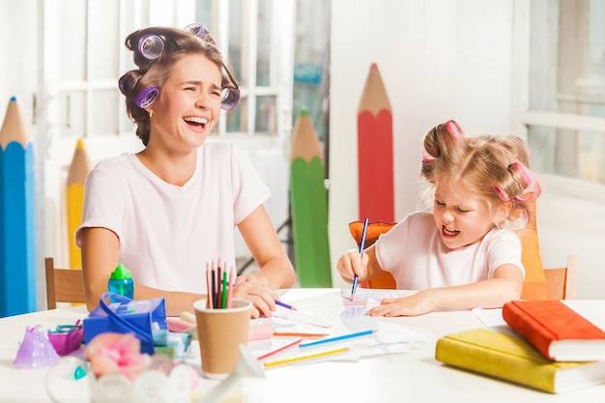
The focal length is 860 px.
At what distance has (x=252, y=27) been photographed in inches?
146

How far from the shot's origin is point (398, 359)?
4.28 feet

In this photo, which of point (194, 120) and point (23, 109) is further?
point (23, 109)

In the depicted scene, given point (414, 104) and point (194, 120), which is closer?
point (194, 120)

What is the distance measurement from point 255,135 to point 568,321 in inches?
104

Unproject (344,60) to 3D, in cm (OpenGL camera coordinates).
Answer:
(17, 58, -353)

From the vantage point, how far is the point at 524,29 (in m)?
3.39

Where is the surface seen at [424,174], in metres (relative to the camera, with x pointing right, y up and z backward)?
(0.28, 0.06, -1.98)

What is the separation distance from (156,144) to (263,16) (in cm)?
185

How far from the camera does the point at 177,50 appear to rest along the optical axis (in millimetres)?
1960

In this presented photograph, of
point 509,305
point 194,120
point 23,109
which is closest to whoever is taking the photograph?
point 509,305

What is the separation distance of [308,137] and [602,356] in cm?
241

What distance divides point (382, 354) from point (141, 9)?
2.43 m

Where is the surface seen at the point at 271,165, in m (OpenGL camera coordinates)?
(-0.14, 0.16, -3.75)

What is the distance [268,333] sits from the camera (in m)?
1.36

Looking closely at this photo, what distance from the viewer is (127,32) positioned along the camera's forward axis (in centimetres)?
340

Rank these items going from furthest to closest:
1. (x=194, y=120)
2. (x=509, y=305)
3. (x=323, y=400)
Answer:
(x=194, y=120), (x=509, y=305), (x=323, y=400)

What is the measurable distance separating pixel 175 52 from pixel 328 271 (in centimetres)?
177

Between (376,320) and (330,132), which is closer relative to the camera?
(376,320)

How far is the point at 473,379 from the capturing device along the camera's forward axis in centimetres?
120

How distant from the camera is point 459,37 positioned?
11.6 feet

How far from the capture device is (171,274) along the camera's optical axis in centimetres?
193

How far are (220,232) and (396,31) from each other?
1801mm
